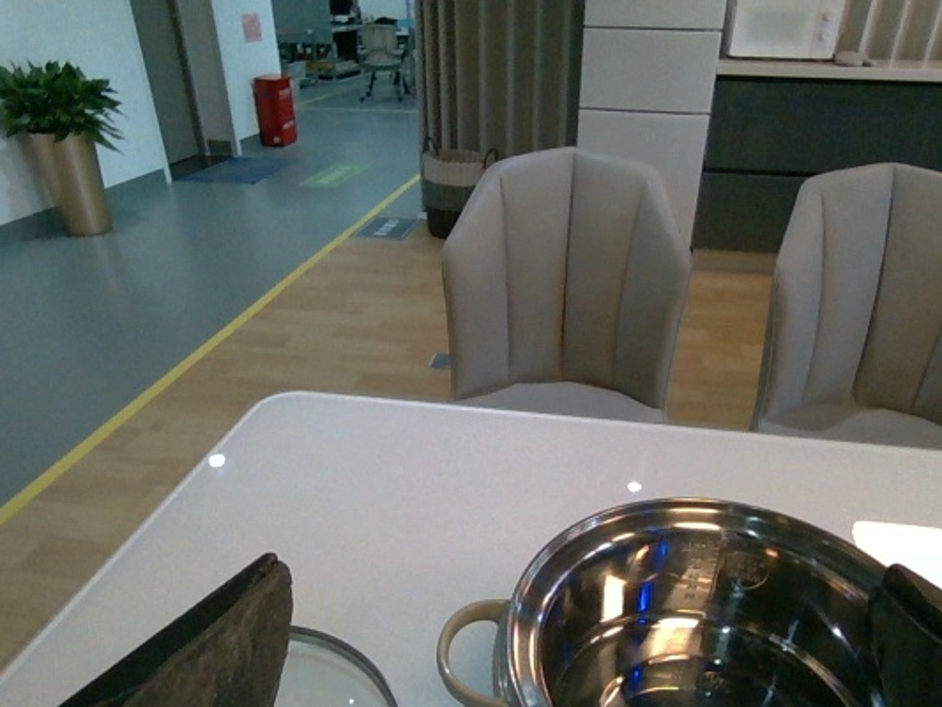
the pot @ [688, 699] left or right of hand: Right.
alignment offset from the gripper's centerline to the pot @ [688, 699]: Right 0.103 m; down 0.299 m.
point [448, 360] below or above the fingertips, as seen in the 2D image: Above.
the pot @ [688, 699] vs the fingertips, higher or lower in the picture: Lower.
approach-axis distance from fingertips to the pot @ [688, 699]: 0.225 m.
